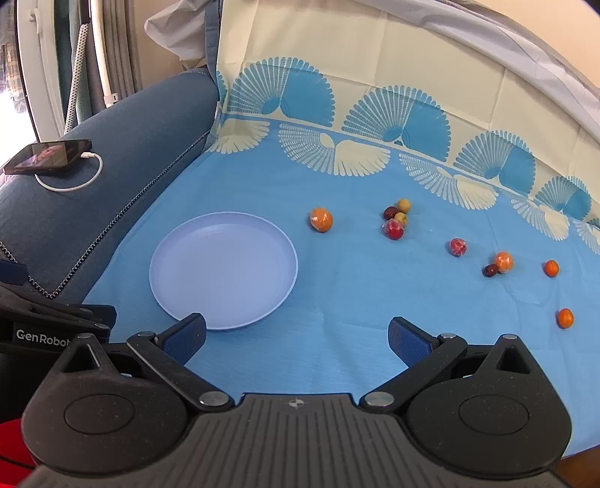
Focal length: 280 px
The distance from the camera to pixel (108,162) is 34 centimeters.
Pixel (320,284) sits 38 centimeters from the camera.
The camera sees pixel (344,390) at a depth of 28 centimeters.
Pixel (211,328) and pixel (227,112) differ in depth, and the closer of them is pixel (211,328).
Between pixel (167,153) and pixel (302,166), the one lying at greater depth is pixel (302,166).
